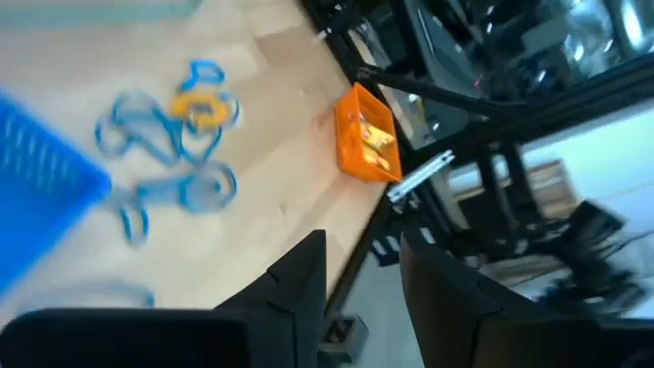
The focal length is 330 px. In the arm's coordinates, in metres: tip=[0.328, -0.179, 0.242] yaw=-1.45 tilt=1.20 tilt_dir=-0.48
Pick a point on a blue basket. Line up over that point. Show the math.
Blue basket: at (53, 183)
Going straight down, the gripper lands at: (65, 315)
Offset right in the image: about -0.043 m
Offset up in the image: about 0.079 m
Image right, in the arm's axes = (cos(yaw), sin(yaw)) = (cos(-1.45), sin(-1.45)) = (0.121, -0.993)
Image up, in the arm's axes = (-sin(yaw), cos(yaw)) = (0.993, 0.121)
Move = offset right * image right + offset up * image up = -0.043 * (0.121, -0.993) + 0.079 * (0.993, 0.121) = (0.073, 0.052) m
Goal = tip + move = (0.328, -0.179) + (0.073, 0.052) = (0.401, -0.127) m
Length of the move = sqrt(0.073^2 + 0.052^2) = 0.090 m
Lined up before the move (within 0.02 m)? 0.090 >= 0.02, so no
